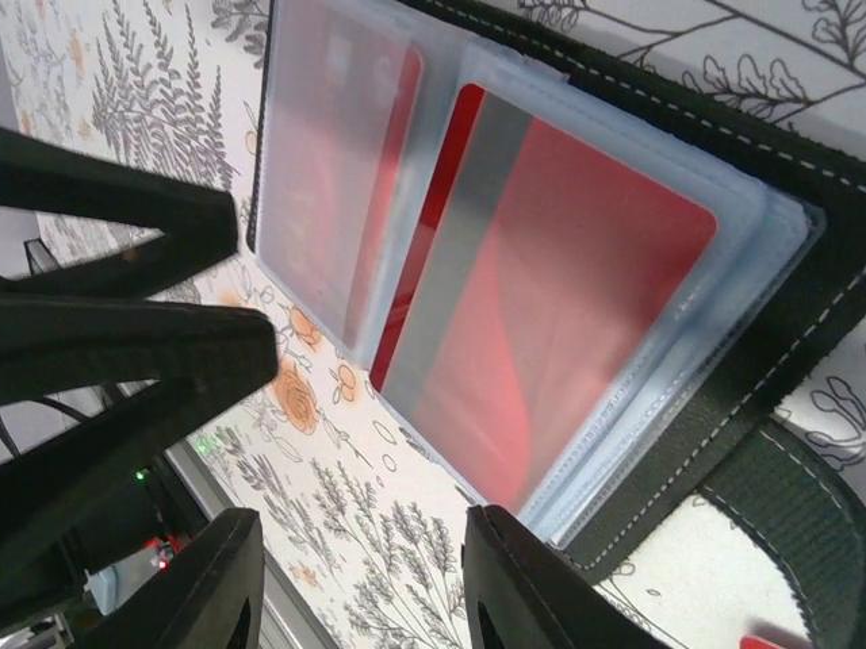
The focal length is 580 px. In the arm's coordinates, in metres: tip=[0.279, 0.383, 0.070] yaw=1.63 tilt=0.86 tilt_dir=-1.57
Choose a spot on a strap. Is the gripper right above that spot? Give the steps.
Strap: pixel (789, 500)
Where the gripper would land: (545, 430)
Gap right in the picture ~ 0.041 m
Gap up in the picture ~ 0.001 m
Picture right, in the arm's axes = (cos(yaw), sin(yaw)) = (cos(1.63), sin(1.63)) = (-0.059, 0.998)
Picture up, in the arm's axes = (-sin(yaw), cos(yaw)) = (-0.998, -0.059)
Move = gap right * picture right + gap up * picture up = 0.041 * (-0.059, 0.998) + 0.001 * (-0.998, -0.059) = (-0.003, 0.041) m
New position = tip + move = (0.279, 0.383) + (-0.003, 0.041) = (0.276, 0.424) m
Length of the move = sqrt((-0.003)**2 + 0.041**2) = 0.041 m
Lined up (within 0.02 m)? 0.041 >= 0.02, so no
